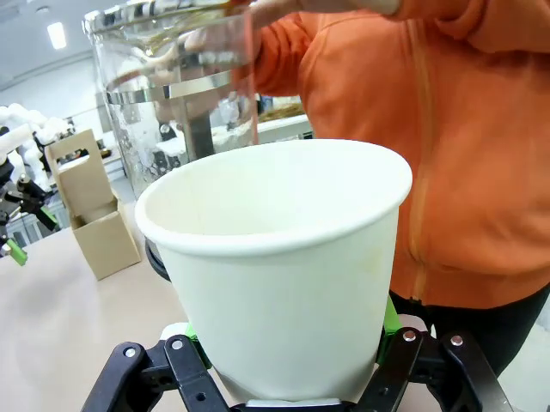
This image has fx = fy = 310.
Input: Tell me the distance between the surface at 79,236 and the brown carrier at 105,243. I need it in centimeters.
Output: 4.3
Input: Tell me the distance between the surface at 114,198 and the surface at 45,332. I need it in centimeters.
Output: 26.7
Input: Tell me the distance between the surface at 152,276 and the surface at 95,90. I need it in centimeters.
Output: 628.6
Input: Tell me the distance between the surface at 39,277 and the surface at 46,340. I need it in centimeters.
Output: 23.0
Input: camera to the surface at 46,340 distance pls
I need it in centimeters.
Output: 30.9
